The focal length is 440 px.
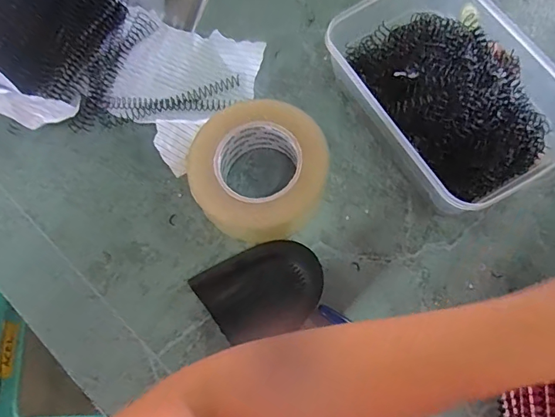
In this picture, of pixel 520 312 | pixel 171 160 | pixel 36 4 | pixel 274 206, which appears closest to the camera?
pixel 520 312

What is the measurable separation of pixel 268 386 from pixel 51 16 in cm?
48.9

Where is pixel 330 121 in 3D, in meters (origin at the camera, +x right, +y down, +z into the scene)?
(0.057, -0.095, 0.481)

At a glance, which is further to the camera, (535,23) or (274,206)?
(535,23)

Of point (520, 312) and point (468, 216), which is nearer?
point (520, 312)

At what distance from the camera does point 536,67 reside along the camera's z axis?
42.6 centimetres

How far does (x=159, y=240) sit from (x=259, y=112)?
0.529 ft

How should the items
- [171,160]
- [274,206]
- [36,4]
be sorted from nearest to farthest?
[274,206]
[171,160]
[36,4]

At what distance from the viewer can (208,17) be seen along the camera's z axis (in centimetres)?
55.1

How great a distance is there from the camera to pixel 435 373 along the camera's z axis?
0.20m

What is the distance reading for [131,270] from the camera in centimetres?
43.6

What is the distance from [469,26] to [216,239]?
0.33 m

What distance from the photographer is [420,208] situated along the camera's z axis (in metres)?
0.44

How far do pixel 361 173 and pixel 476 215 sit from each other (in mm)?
119

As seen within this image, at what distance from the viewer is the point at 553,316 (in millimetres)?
175

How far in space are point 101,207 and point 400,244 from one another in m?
0.30

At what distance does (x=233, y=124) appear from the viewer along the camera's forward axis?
41.9cm

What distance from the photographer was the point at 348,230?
437 mm

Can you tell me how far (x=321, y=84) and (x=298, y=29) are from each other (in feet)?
0.27

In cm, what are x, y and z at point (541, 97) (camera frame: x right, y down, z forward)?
(25.7, -10.8, 43.1)

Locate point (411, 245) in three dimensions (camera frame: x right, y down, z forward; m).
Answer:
(0.129, 0.036, 0.426)

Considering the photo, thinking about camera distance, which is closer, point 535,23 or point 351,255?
point 351,255

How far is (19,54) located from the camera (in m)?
0.49
